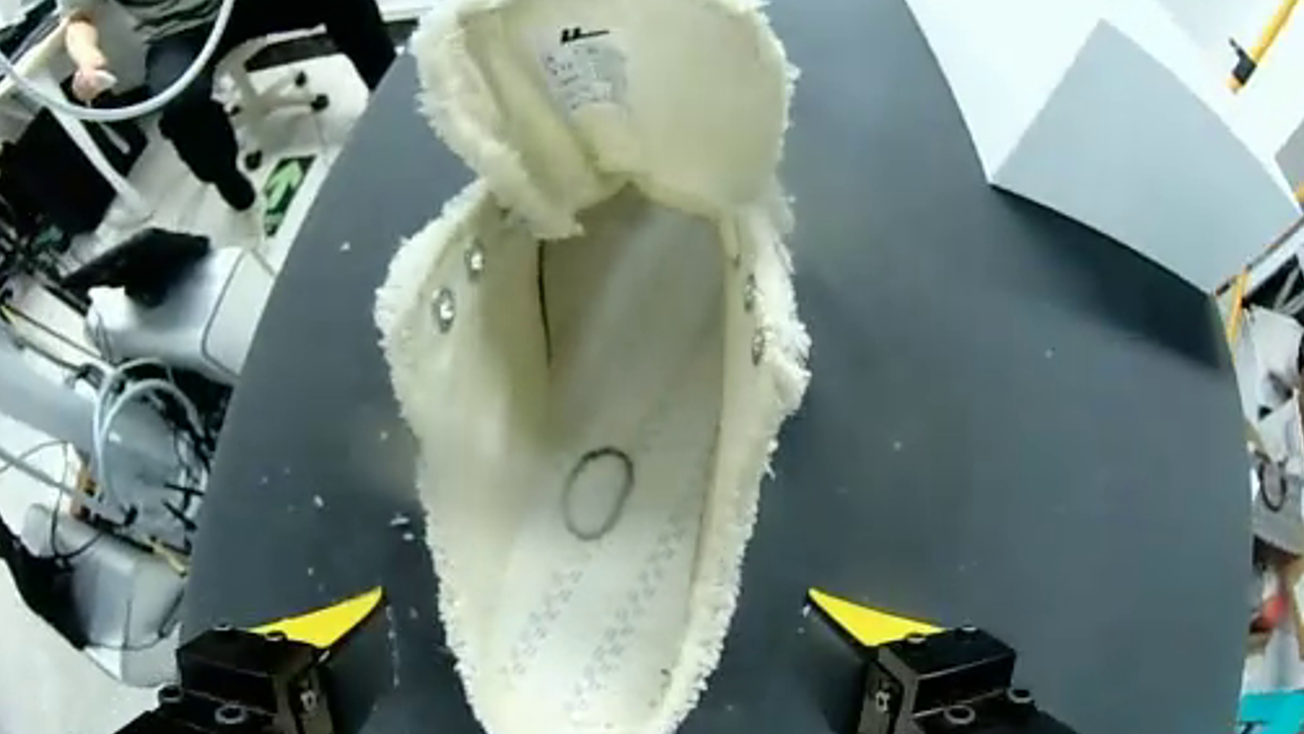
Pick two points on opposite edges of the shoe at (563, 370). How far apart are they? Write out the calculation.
True size ≈ 8.6 cm
Endpoints: (393, 380), (805, 357)
Size in pixels = √((805 − 393)² + (380 − 357)²) = 413 px
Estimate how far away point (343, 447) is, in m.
0.203
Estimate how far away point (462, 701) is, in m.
0.172
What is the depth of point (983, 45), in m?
0.234
